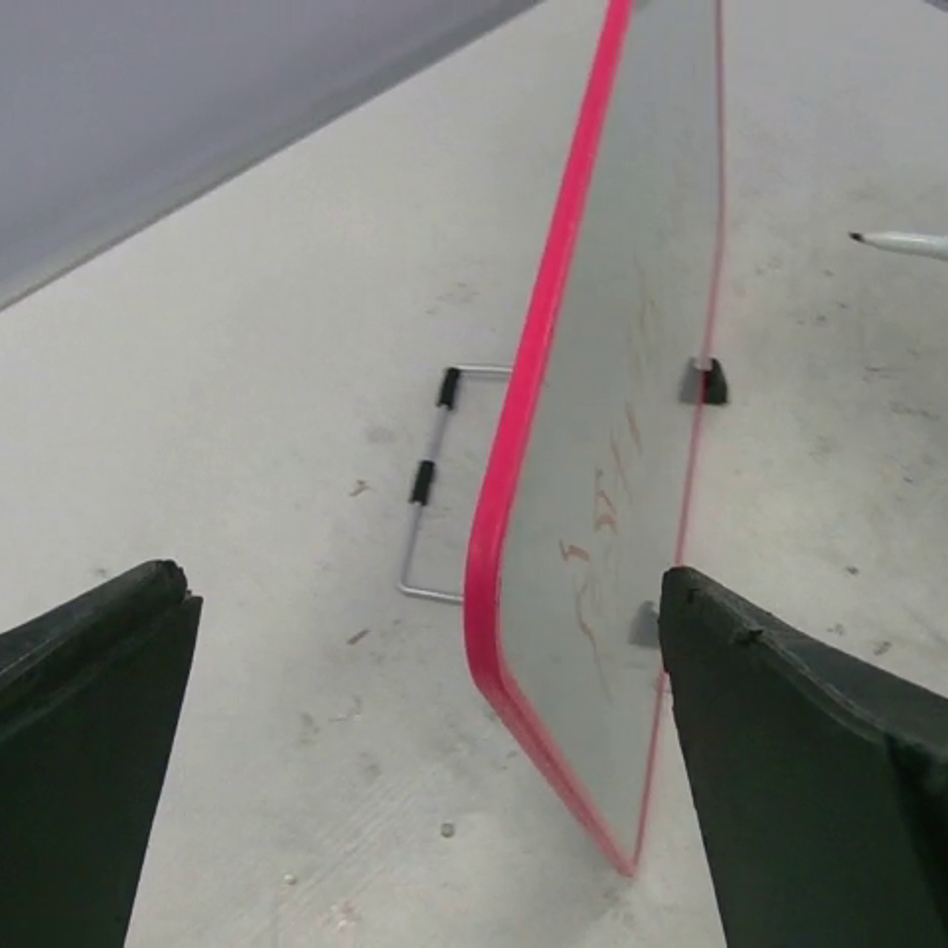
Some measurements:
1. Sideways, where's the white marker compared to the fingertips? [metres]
0.201 right
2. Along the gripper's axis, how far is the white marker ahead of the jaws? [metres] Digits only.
0.210
